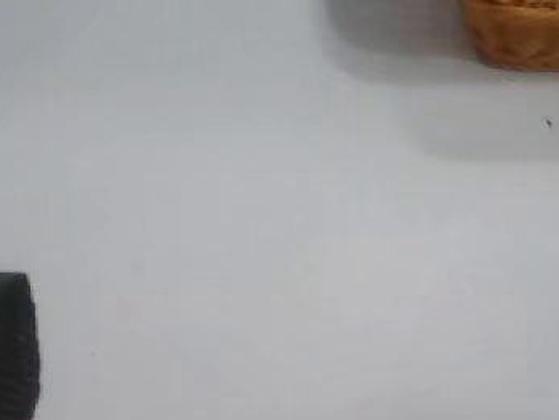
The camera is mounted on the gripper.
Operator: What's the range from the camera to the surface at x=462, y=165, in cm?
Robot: Approx. 39.3 cm.
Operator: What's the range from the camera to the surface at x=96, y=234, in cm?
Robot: Approx. 37.1 cm.
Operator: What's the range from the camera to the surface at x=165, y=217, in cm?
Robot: Approx. 37.6 cm.
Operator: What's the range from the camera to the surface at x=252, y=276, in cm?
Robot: Approx. 36.1 cm.
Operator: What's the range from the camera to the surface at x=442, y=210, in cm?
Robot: Approx. 38.0 cm.
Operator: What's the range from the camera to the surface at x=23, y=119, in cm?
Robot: Approx. 40.3 cm.
